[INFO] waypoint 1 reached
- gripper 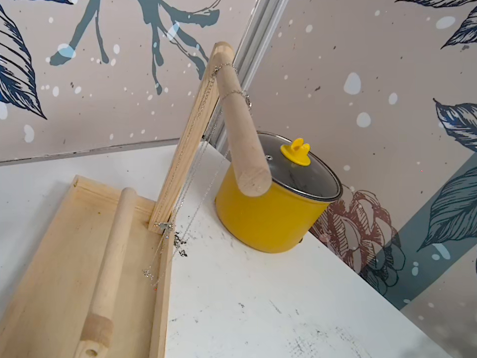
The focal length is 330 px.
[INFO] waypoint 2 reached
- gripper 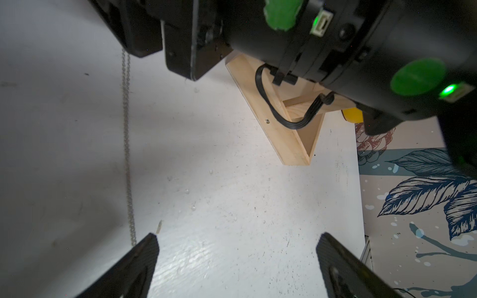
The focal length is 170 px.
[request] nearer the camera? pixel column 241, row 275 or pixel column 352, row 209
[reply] pixel column 241, row 275
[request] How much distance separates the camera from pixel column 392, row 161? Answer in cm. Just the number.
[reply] 57.0
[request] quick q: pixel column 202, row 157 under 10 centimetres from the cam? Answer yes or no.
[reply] No.
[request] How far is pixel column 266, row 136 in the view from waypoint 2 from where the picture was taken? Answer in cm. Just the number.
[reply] 21.7
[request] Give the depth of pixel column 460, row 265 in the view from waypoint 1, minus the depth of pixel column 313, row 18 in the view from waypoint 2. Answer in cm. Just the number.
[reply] 55.0
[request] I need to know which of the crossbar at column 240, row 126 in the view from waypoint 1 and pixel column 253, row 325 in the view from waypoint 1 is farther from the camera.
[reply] pixel column 253, row 325 in the view from waypoint 1
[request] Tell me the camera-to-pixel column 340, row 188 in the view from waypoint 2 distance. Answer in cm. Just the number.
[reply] 42.8
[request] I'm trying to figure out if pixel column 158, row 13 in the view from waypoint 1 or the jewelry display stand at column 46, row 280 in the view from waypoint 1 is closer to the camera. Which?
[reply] jewelry display stand at column 46, row 280 in the view from waypoint 1
